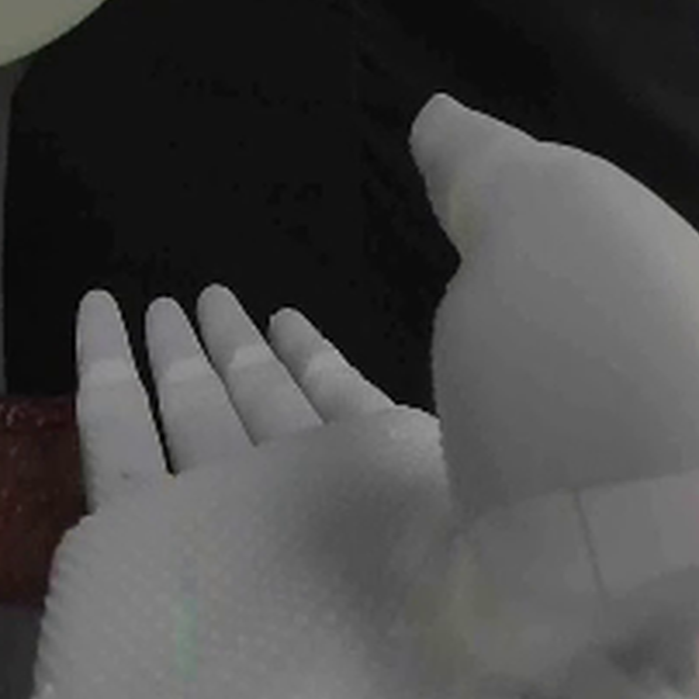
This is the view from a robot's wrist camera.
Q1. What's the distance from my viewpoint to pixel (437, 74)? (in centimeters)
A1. The camera is 63.2 centimeters from pixel (437, 74).

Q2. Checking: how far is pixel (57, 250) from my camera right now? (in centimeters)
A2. It's about 52.6 centimeters away.

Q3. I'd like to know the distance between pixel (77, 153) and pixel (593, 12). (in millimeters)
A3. That's roughly 890 millimeters.

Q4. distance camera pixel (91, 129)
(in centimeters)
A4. It's 52.3 centimeters away.

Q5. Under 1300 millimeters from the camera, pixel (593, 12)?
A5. yes

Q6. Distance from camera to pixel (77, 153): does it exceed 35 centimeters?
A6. yes

